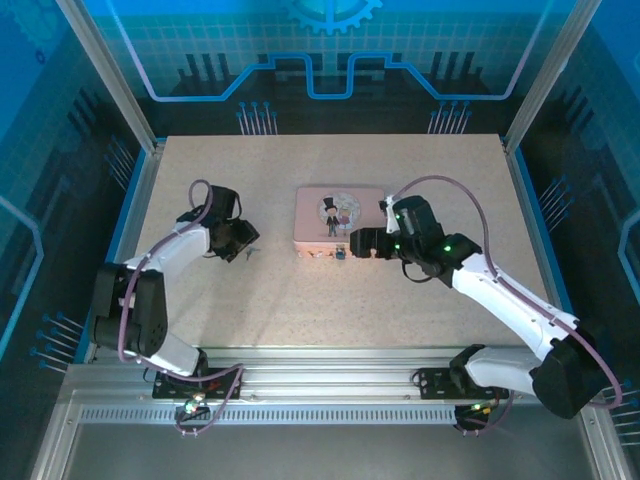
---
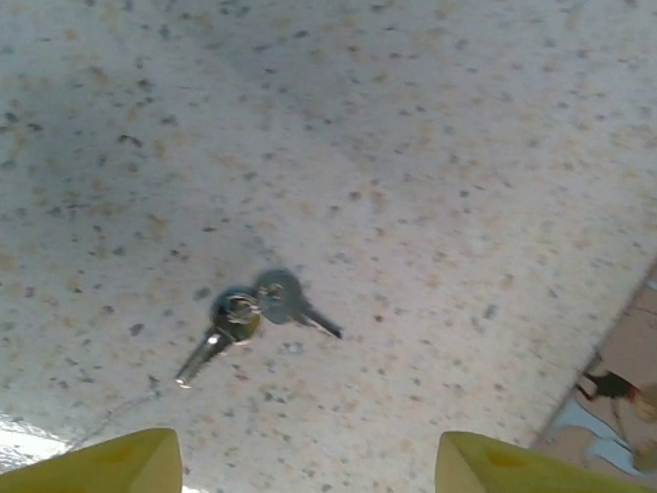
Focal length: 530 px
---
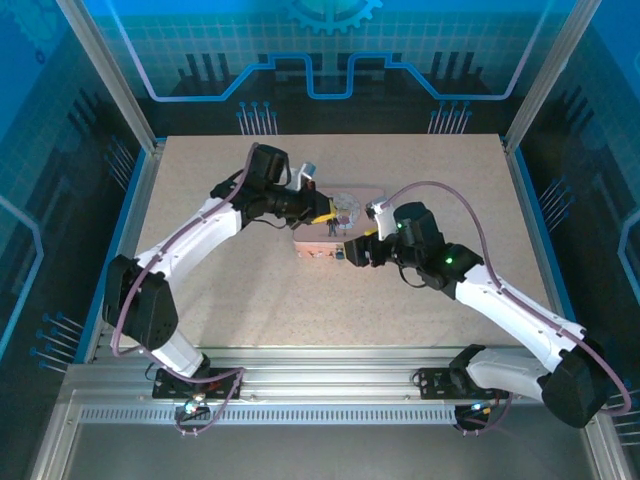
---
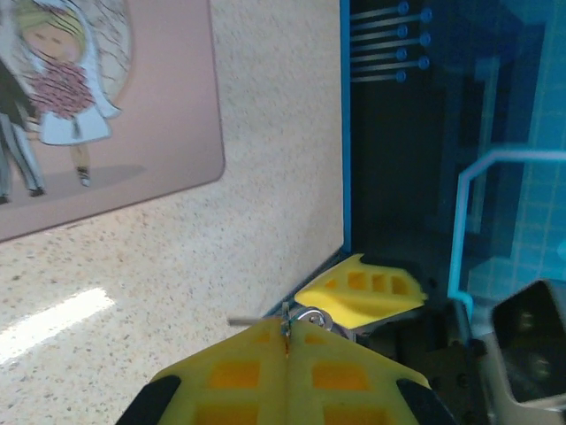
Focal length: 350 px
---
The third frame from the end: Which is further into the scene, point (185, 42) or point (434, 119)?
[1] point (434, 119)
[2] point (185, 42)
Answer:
1
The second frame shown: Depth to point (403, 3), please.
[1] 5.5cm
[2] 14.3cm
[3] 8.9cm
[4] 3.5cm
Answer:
2
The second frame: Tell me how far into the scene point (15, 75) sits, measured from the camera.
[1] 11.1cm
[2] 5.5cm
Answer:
1
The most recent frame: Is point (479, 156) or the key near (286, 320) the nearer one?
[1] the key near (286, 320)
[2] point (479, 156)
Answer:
1
